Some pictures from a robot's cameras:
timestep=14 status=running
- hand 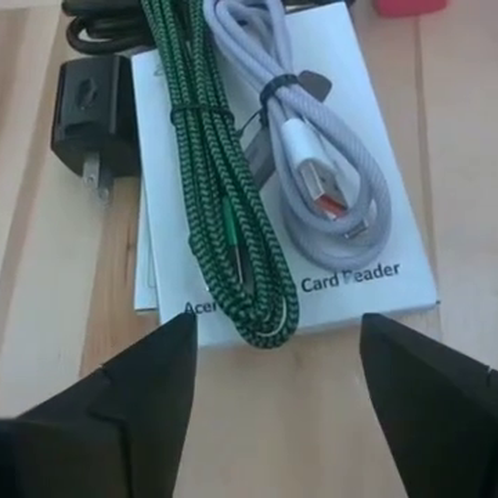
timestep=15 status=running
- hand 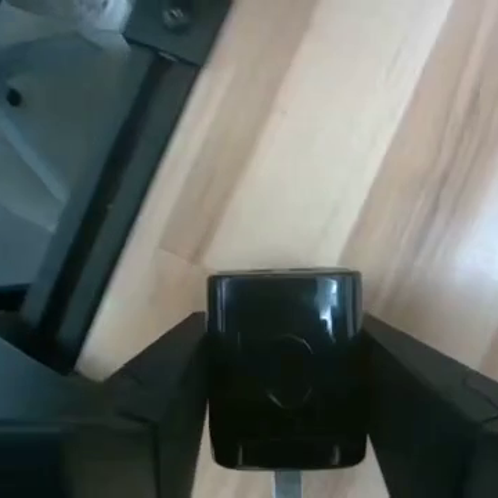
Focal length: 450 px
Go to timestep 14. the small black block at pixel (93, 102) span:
52 millimeters
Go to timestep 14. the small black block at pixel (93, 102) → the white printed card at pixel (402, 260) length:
127 millimeters
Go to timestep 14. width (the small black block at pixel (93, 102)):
31 millimeters
